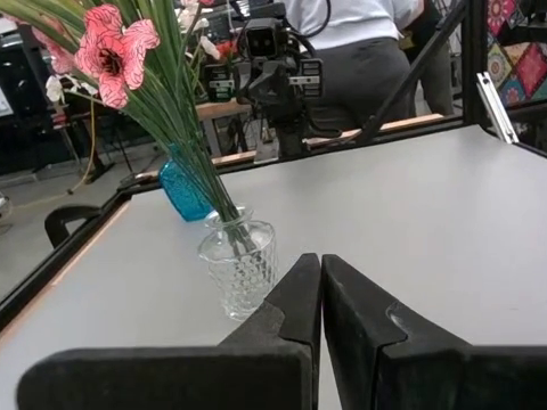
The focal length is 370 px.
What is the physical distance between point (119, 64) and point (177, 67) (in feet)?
0.30

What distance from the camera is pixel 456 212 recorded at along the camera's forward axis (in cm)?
45.8

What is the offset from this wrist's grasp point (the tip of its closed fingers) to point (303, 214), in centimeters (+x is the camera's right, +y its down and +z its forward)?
(3.1, -0.6, 43.3)

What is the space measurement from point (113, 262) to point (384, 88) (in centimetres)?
62.7

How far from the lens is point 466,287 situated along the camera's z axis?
334mm

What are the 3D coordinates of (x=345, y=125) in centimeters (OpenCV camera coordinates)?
(16.4, -17.9, 83.3)

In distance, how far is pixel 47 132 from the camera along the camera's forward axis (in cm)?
448.5

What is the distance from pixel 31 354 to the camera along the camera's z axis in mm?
382

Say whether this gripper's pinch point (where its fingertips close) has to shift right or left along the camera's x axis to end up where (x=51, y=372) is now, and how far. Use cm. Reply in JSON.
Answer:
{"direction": "left", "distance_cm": 3.5}

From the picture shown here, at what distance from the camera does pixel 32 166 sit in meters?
4.61

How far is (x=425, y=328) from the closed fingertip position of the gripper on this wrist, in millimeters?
48

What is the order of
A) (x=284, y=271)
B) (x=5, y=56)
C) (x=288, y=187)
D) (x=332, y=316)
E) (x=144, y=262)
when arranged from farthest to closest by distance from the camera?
(x=5, y=56)
(x=288, y=187)
(x=144, y=262)
(x=284, y=271)
(x=332, y=316)

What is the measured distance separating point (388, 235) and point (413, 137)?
1.315 feet

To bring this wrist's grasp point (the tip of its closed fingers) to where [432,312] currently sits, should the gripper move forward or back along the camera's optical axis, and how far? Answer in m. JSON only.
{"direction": "forward", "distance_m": 0.206}

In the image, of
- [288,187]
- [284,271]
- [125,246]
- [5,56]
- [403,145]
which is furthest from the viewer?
[5,56]

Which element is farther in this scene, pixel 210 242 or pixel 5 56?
pixel 5 56

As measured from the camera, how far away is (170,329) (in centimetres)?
37.1

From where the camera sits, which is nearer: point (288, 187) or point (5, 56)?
point (288, 187)

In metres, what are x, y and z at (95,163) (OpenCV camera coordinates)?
(-2.265, -0.529, 4.753)

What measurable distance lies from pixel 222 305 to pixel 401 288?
176mm

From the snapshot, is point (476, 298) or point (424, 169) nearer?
point (476, 298)

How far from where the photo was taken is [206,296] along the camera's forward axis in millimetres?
411

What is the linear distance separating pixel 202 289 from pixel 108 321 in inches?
4.14

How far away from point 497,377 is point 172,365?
32 millimetres

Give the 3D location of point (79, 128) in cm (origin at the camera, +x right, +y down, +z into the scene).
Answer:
(-237.0, -94.0, 456.8)

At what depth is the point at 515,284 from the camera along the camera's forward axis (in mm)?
325

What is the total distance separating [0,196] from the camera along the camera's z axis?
4171 mm
